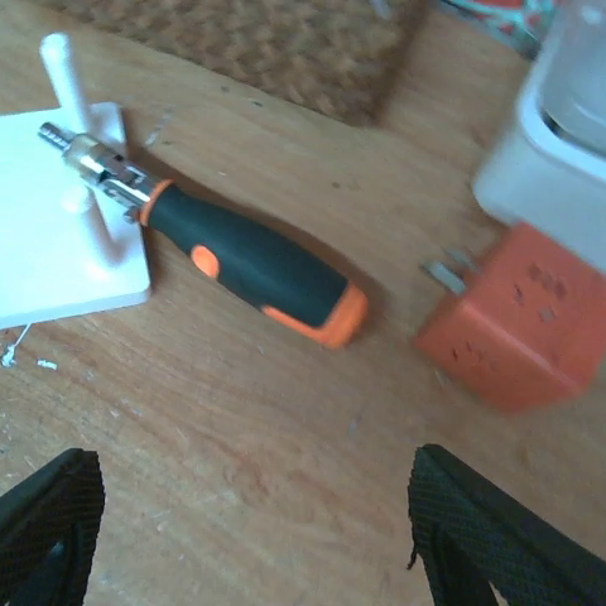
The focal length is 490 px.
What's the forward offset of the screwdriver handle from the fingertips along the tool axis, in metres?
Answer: about 0.139 metres
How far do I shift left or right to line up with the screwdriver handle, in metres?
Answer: right: 0.007 metres
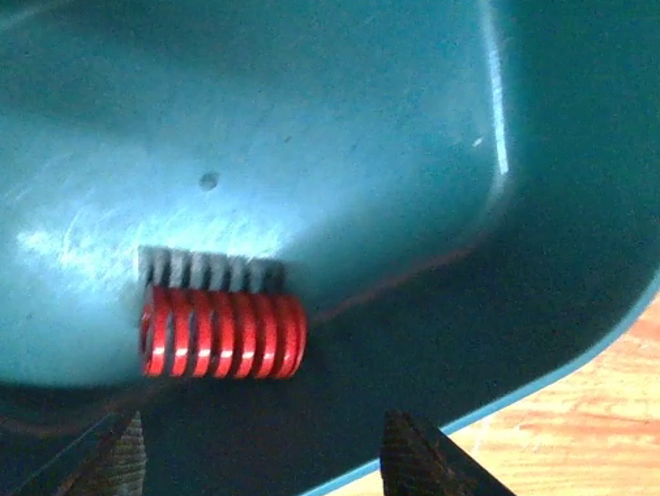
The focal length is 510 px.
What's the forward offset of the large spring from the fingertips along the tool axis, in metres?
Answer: about 0.061 metres
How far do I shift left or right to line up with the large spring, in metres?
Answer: left: 0.020 metres
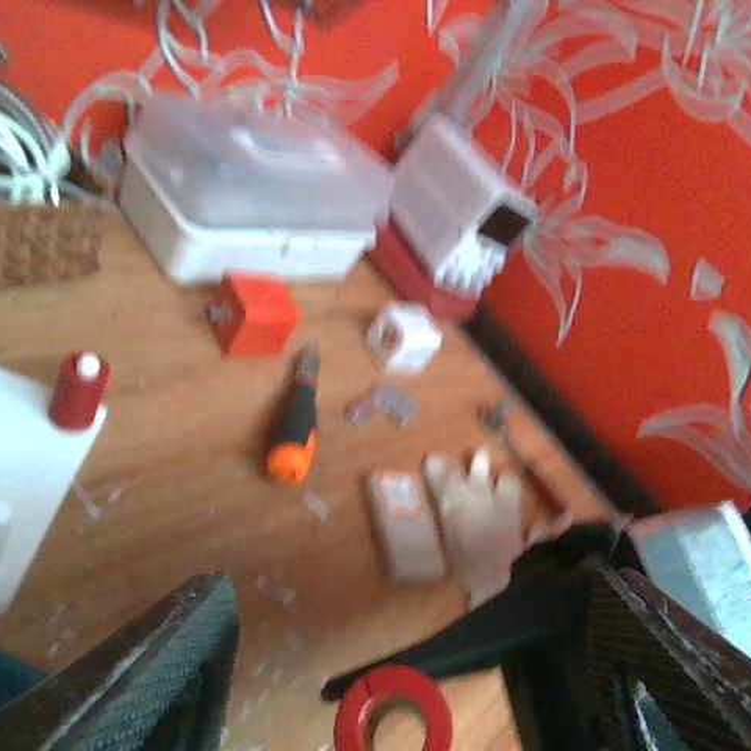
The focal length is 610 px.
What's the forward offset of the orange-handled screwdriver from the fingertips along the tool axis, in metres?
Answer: about 0.356 metres
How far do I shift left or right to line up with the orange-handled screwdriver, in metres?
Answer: left: 0.097 metres
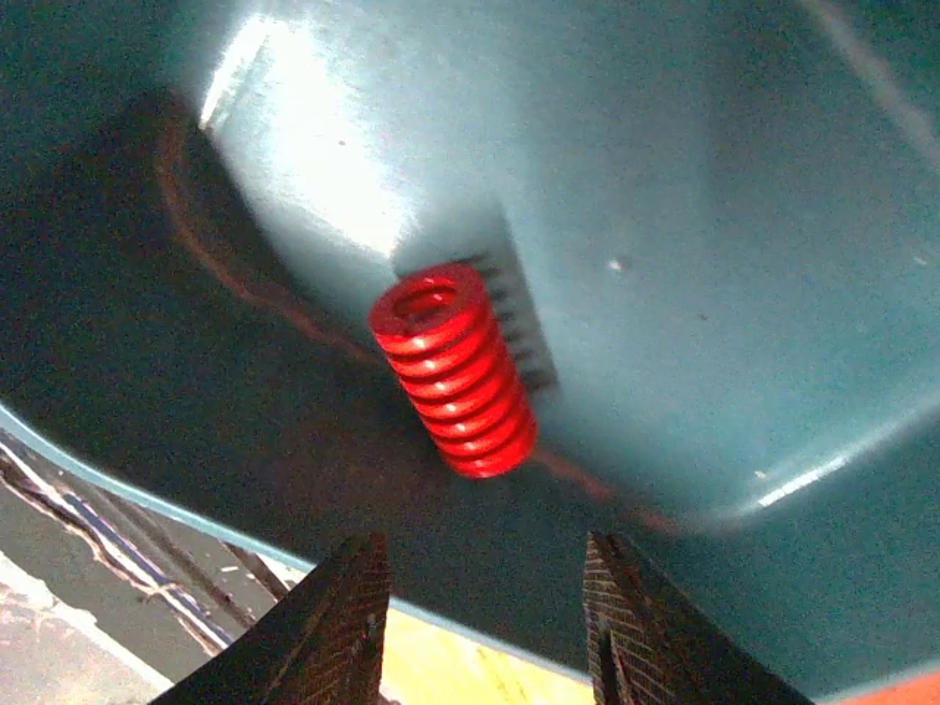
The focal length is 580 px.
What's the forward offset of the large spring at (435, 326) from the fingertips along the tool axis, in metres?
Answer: about 0.048 metres
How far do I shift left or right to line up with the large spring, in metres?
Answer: left: 0.011 metres
